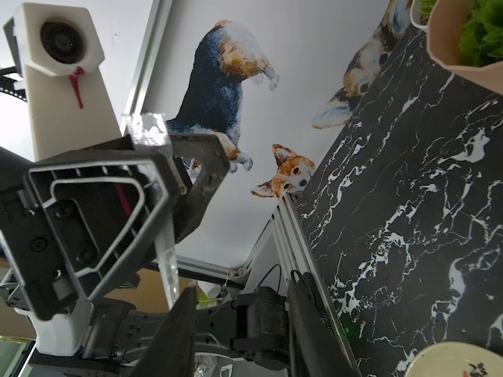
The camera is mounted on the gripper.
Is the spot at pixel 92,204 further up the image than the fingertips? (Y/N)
Y
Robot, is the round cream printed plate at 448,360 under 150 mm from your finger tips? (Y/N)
N
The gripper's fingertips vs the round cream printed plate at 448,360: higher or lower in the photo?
higher
